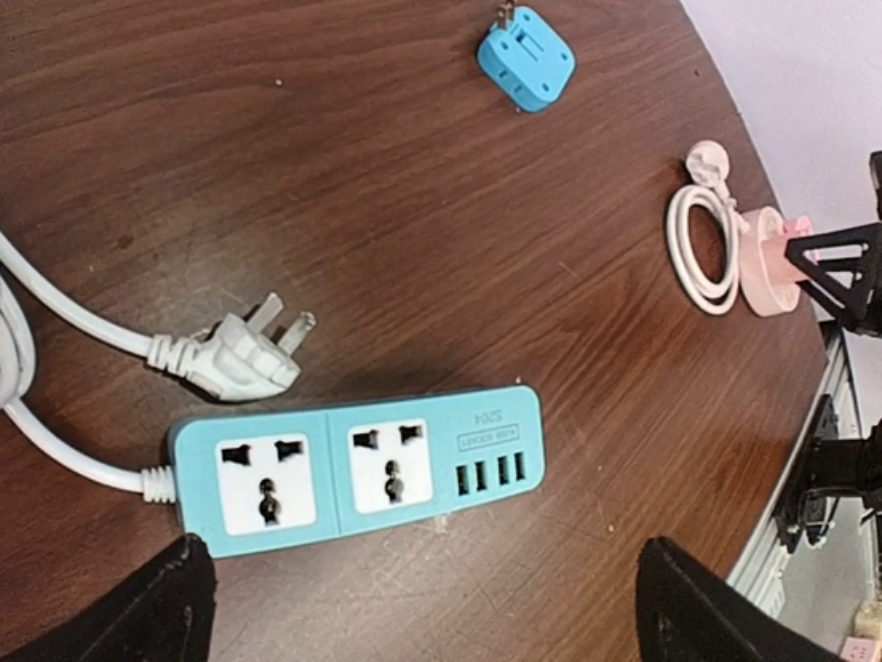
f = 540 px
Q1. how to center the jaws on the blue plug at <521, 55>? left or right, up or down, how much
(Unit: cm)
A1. right 5.8, up 9.5

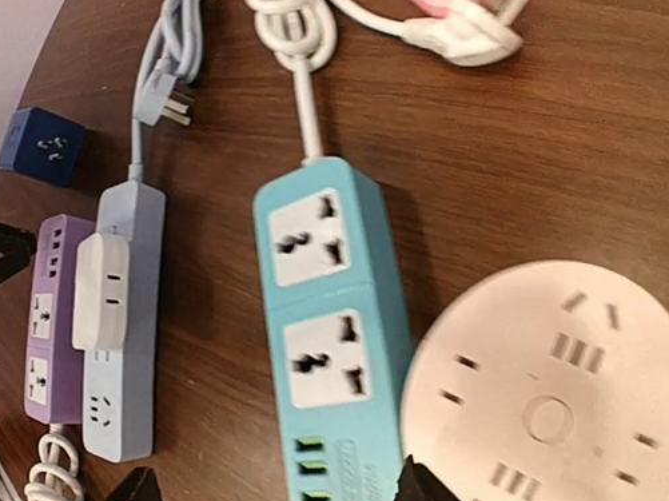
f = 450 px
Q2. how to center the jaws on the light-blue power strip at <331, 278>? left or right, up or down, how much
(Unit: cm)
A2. right 2.1, up 0.8

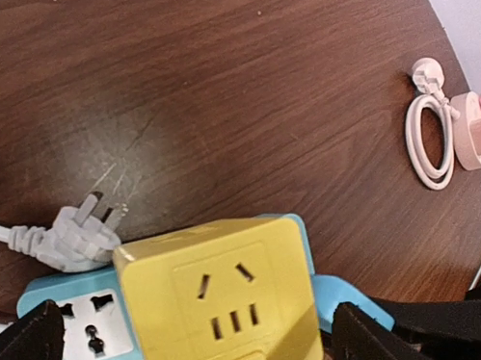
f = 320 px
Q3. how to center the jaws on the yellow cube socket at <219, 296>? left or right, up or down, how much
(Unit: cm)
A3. right 0.6, up 1.2

